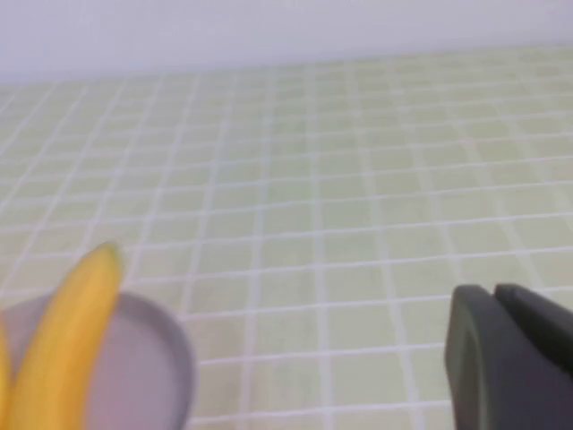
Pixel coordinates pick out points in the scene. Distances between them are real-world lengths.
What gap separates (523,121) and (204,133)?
36.3 cm

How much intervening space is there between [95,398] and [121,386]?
16 millimetres

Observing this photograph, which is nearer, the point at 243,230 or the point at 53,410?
the point at 53,410

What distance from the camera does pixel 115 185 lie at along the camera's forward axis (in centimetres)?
57.1

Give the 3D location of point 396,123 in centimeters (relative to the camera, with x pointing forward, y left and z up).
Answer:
(63.0, -12.9, 12.0)

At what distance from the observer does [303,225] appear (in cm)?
48.2

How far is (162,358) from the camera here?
0.358 m

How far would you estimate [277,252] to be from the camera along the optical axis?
0.452 m

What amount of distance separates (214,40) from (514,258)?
539 mm

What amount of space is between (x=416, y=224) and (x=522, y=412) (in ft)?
1.339

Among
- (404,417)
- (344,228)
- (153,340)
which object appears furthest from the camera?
(344,228)

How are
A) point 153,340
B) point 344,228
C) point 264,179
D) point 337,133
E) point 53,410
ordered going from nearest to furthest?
point 53,410 < point 153,340 < point 344,228 < point 264,179 < point 337,133

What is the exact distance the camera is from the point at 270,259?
44.6 centimetres

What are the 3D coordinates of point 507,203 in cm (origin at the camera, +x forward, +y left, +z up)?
(48.0, -19.5, 2.0)

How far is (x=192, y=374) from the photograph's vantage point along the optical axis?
32.9 cm

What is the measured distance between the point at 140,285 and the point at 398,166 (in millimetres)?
280

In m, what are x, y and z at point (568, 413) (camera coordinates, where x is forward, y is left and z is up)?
(0.068, -0.035, -0.023)

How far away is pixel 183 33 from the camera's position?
772 mm

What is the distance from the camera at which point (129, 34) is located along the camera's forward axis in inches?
30.32

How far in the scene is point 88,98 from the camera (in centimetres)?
78.1

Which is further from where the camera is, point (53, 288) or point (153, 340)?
point (53, 288)

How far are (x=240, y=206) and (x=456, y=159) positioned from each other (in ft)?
0.734
